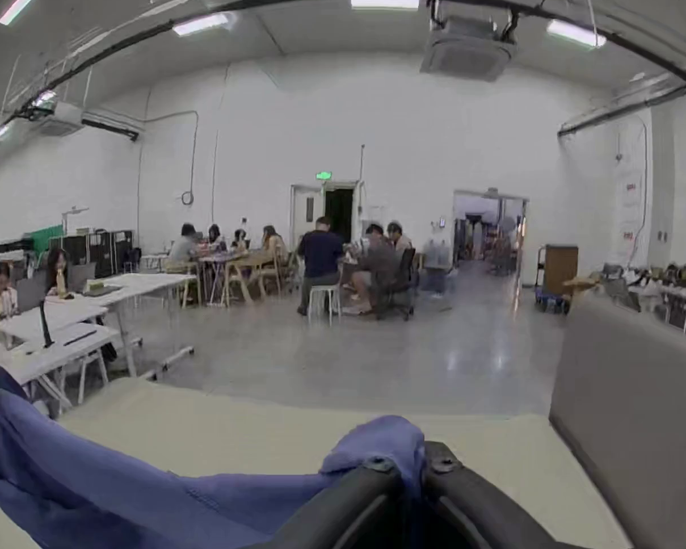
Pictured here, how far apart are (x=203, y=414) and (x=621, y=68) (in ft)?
28.278

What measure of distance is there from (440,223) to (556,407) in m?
6.090

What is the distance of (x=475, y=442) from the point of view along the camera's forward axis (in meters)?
0.912

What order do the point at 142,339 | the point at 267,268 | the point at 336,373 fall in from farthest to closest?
1. the point at 267,268
2. the point at 142,339
3. the point at 336,373

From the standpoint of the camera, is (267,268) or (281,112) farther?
(281,112)

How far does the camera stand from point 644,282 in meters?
3.033

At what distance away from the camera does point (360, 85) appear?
21.212 feet

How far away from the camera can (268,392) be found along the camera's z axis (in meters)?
2.246

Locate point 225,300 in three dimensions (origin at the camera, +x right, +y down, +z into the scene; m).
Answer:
(-1.853, 0.364, 4.897)

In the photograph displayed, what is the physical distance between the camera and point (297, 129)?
267.62 inches

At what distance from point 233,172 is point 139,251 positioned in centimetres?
323.8

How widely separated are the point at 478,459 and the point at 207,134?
8287 millimetres

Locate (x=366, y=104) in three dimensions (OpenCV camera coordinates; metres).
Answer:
(0.373, -3.742, 6.515)

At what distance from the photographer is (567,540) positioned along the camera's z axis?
0.447m

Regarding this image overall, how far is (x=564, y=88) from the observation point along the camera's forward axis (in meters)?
5.662

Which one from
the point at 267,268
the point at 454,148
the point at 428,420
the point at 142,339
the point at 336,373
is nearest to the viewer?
the point at 428,420

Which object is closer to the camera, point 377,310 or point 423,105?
point 377,310

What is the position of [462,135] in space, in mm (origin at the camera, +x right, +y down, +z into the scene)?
(2455, -3088, 6318)

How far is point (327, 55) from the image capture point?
645.2cm

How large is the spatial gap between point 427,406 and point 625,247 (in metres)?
6.891

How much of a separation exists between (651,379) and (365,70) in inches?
301.29

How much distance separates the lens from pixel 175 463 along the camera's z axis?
2.749 feet
